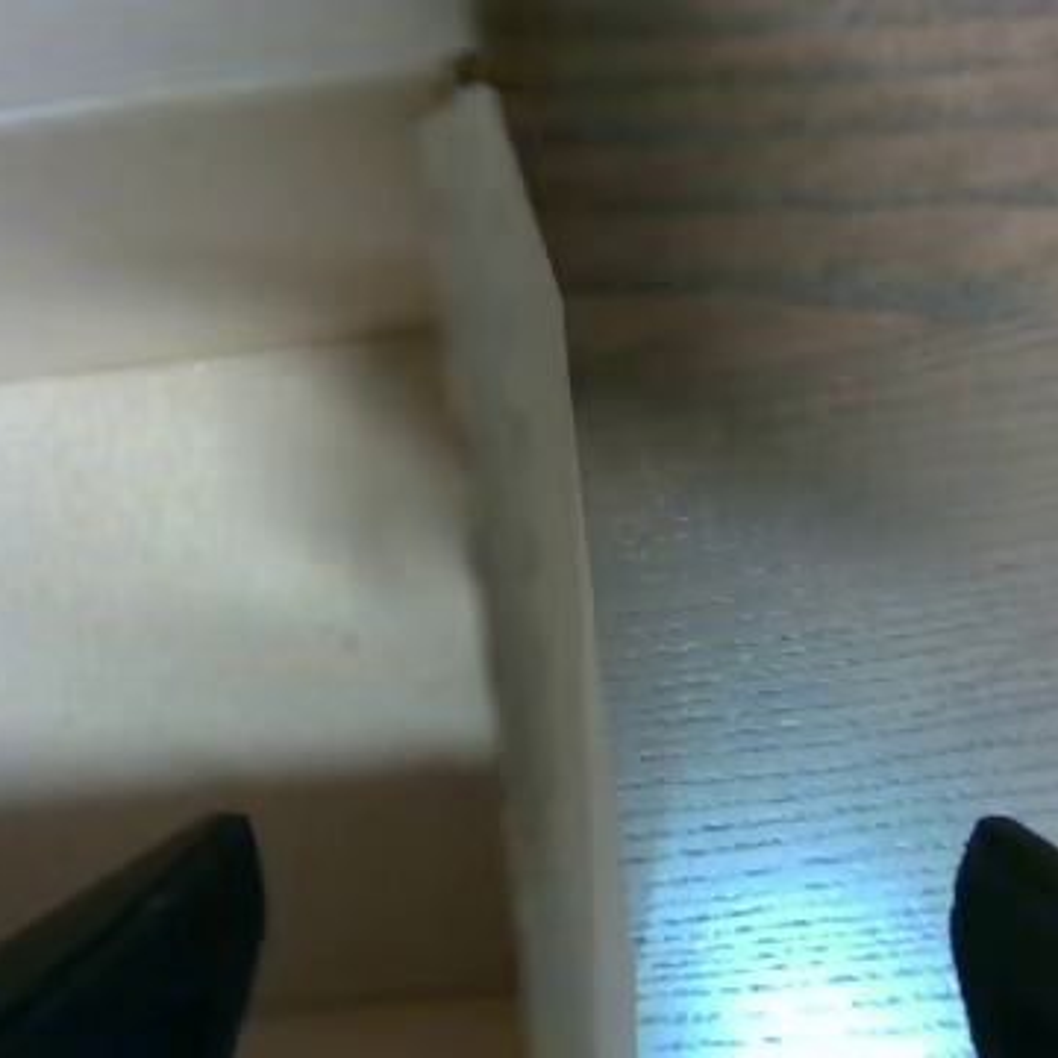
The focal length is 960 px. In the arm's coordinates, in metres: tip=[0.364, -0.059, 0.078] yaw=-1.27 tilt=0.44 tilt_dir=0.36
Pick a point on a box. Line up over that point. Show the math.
Box: at (119, 548)
Going straight down, the gripper lands at: (607, 694)
Error right in the image ≈ -0.097 m
Error up in the image ≈ 0.028 m
Image right, in the arm's axes = (cos(yaw), sin(yaw)) = (cos(-1.27), sin(-1.27)) = (0.296, -0.955)
Image up, in the arm's axes = (-sin(yaw), cos(yaw)) = (0.955, 0.296)
Move = error right × image right + error up × image up = -0.097 × (0.296, -0.955) + 0.028 × (0.955, 0.296) = (-0.002, 0.101) m
Target = tip + move = (0.364, -0.059) + (-0.002, 0.101) = (0.362, 0.042) m
Distance to move = √((-0.002)² + 0.101²) = 0.101 m
Lined up before the move (within 0.02 m)? 0.101 ≥ 0.02, so no
